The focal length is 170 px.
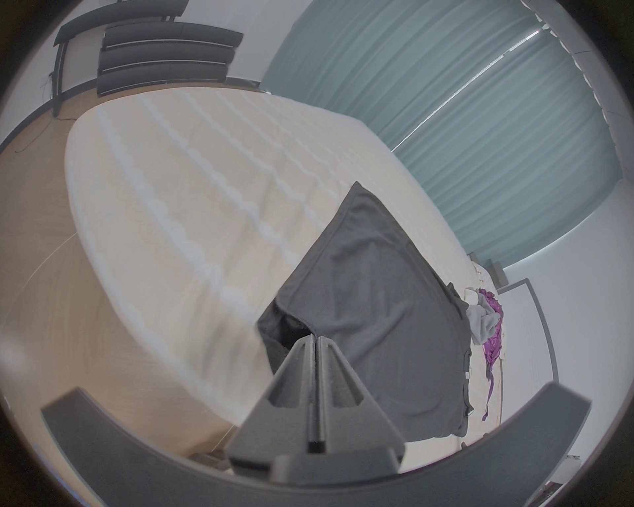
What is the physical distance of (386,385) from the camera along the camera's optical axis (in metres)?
0.175

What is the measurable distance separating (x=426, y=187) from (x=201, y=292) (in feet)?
5.771

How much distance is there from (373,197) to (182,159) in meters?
0.352

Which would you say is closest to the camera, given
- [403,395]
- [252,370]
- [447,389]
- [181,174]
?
[252,370]

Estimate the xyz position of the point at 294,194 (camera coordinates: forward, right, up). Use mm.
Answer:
(233, -32, 83)

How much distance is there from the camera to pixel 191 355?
101 millimetres

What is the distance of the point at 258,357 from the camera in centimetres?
12.7

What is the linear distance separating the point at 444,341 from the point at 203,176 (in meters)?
0.528

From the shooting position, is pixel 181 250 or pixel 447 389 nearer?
pixel 181 250

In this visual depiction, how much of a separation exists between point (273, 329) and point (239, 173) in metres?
0.186

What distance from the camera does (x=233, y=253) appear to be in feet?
0.494

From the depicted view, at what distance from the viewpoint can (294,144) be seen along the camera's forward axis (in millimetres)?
305

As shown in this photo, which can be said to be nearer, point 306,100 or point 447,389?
point 447,389

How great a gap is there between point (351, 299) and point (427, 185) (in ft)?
5.351

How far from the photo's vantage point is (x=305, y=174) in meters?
0.274

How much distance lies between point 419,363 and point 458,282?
0.532m

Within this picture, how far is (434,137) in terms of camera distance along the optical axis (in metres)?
1.082

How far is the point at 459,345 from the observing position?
35.7 centimetres

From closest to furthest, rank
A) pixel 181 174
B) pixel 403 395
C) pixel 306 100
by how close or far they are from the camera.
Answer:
pixel 181 174 → pixel 403 395 → pixel 306 100

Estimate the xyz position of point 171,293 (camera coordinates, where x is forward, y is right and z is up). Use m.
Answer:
(0.109, -0.115, -0.032)

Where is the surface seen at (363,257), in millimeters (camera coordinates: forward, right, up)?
(250, 68, -6)

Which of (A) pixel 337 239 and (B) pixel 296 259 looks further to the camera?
(A) pixel 337 239

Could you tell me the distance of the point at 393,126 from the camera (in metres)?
1.188
